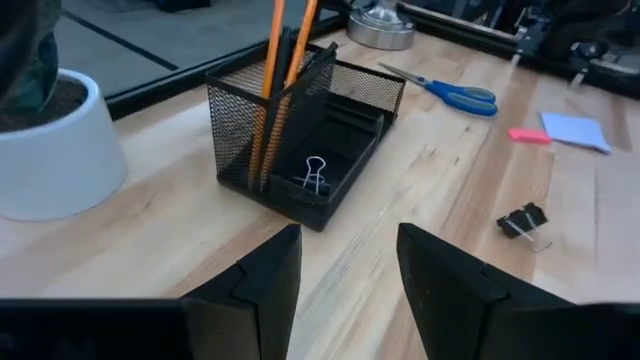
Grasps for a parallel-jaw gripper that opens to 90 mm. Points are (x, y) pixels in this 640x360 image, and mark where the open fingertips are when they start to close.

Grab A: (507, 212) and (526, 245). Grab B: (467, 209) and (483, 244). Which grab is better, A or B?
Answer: A

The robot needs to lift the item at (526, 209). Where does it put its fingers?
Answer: [[507, 204], [531, 256]]

